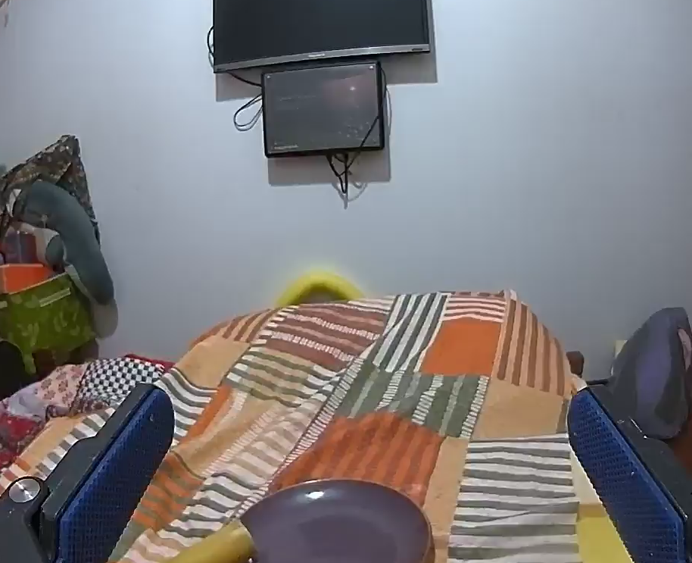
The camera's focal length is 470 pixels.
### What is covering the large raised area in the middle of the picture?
It is a patchwork-patterned cloth with stripes and blocks of orange, tan, green and white.

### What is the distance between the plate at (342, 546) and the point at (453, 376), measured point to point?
Approx. 354 millimeters.

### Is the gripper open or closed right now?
Open

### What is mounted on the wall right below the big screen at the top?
A smaller dark rectangular panel

